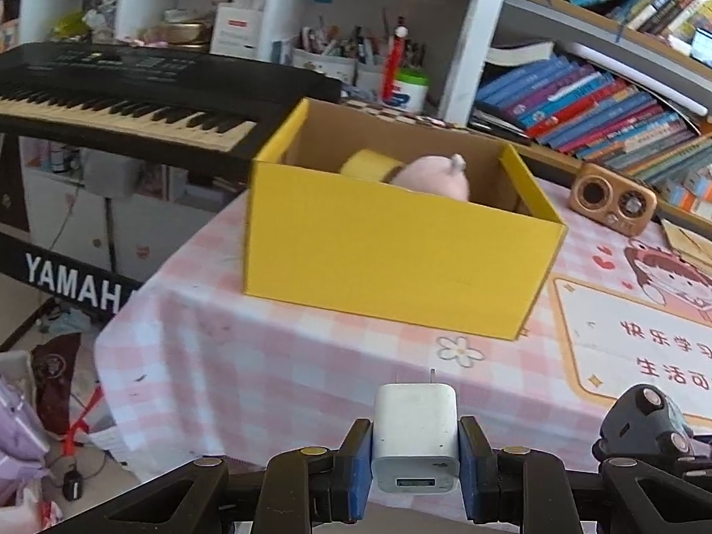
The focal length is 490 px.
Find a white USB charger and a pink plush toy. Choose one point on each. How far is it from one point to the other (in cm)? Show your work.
White USB charger: at (416, 436), depth ≈ 13.5 cm
Pink plush toy: at (438, 175), depth ≈ 43.6 cm
Difference across the image ≈ 16.2 cm
Depth difference = 43.6 - 13.5 = 30.1 cm
Straight-line distance = sqrt(difference across the image^2 + depth difference^2) = sqrt(16.2^2 + 30.1^2) = 34.2 cm
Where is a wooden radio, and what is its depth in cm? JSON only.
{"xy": [615, 198], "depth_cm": 72.5}
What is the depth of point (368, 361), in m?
0.38
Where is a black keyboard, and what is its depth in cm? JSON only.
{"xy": [92, 103], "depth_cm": 64.1}
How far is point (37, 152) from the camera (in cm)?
102.6
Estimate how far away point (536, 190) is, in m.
0.42
